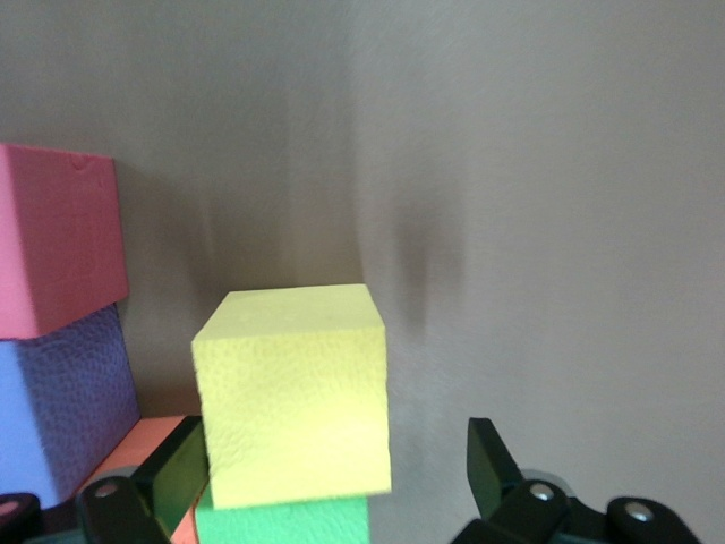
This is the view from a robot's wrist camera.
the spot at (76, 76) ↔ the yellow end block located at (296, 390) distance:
15.5 cm.
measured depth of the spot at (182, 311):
19.5 cm.
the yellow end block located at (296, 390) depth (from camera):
13.2 cm.
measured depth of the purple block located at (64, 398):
15.3 cm.
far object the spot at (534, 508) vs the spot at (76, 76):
The spot at (76, 76).
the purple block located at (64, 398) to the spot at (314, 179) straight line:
12.3 cm.
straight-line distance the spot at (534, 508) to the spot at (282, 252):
13.5 cm.
